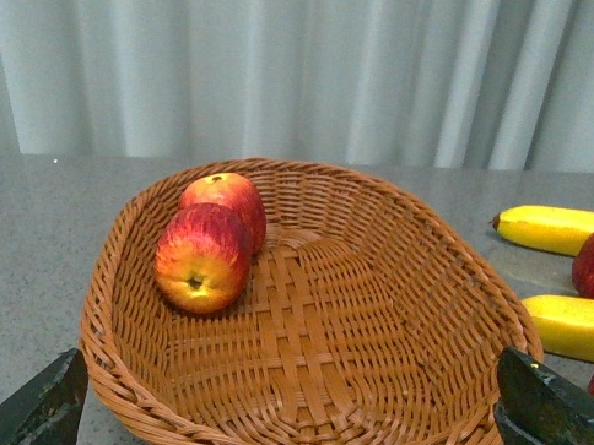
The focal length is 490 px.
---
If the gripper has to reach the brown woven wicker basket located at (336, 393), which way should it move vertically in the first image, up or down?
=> Down.
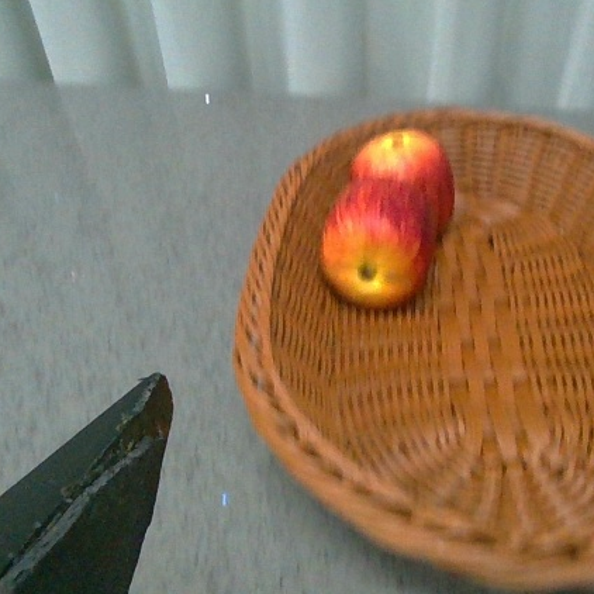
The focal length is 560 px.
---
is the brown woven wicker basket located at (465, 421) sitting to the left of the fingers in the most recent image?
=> No.
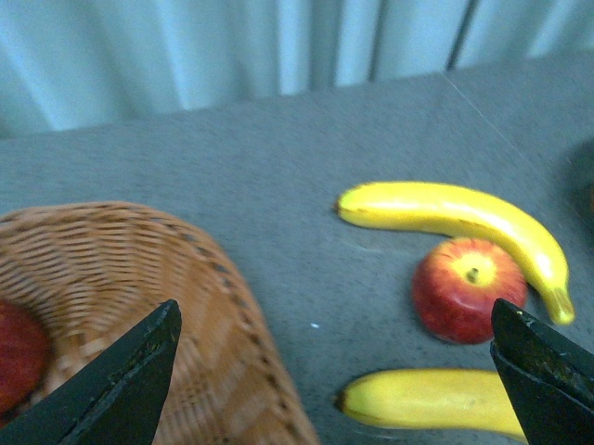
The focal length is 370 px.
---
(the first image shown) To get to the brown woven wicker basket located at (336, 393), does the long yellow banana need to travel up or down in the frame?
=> Down.
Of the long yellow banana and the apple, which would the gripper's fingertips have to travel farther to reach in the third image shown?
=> The long yellow banana.
